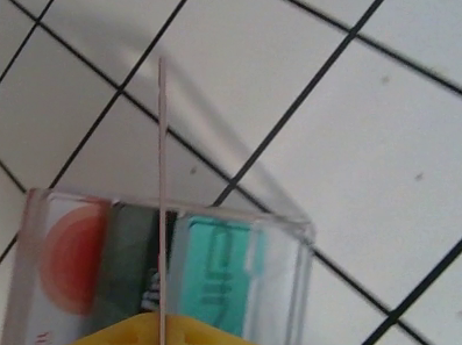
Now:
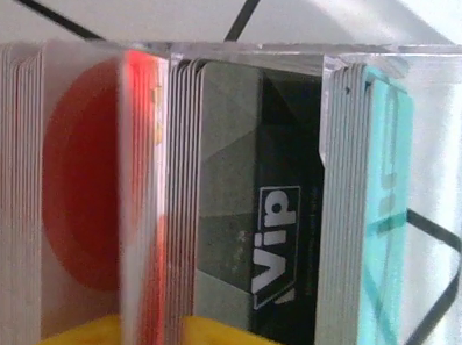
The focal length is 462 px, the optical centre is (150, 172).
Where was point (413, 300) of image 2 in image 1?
[346, 340]
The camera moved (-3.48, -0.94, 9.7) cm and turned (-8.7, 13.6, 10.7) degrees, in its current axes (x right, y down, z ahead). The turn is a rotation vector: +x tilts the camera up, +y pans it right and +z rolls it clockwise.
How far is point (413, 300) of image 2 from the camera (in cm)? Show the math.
Same point in image 1: (346, 340)
Lens distortion: small
With the camera's turn undone = (346, 340) rotated by (8.7, -13.6, -10.7) degrees = (240, 230)
Disparity in x = 240 - 413 = -173 px
Pixels from centre = 240 - 150 = 90 px
Depth = (focal length * move right - pixels from centre * move ahead) / disparity = (462 * (-3.48) - 90 * 9.7) / (-173) = (-1607.76 - 873) / (-173) = -2480.76 / (-173) = 14.3 cm
